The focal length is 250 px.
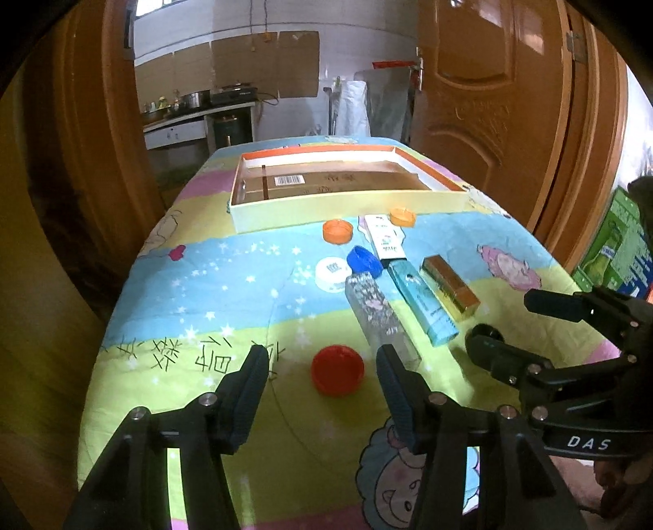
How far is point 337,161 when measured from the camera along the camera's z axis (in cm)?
42.9

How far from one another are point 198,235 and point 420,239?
242 millimetres

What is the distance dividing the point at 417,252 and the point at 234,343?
18.2 cm

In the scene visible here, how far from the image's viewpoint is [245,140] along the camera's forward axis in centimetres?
150.8

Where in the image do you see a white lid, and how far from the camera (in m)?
[332,269], 0.197 m

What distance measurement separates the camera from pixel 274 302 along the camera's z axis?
185 millimetres

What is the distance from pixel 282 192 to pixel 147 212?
0.600ft

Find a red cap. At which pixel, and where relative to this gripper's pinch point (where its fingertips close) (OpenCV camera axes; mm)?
(338, 369), offset (9, 14, 9)

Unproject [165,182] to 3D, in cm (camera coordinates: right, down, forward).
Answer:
(-124.6, -80.4, 156.4)

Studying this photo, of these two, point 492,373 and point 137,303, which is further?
point 137,303

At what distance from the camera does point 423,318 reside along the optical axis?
166mm

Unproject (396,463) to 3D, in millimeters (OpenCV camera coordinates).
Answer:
(39, 95, 105)

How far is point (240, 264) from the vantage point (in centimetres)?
21.5

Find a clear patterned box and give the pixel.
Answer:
(380, 315)

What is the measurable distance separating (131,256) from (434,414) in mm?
312

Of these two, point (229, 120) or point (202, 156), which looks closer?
point (229, 120)

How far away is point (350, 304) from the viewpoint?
182 mm

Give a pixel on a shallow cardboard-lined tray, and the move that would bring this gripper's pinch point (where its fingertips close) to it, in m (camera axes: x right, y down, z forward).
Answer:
[346,205], offset (0.025, -0.120, 0.128)

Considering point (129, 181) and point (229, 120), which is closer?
point (129, 181)

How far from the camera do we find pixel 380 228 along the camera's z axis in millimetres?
243

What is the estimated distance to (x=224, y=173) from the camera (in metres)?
0.409
